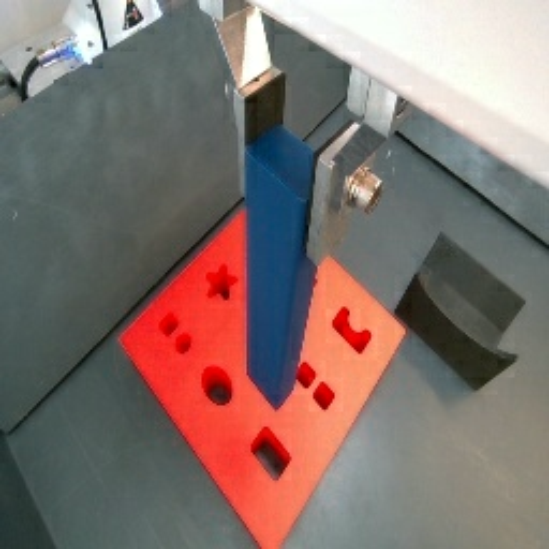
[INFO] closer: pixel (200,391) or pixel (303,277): pixel (303,277)
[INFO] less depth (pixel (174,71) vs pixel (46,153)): pixel (46,153)
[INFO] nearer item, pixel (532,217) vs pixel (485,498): pixel (485,498)
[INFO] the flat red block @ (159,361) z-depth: 35.8 cm
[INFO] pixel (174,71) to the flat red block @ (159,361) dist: 27.8 cm
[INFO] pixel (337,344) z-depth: 37.2 cm
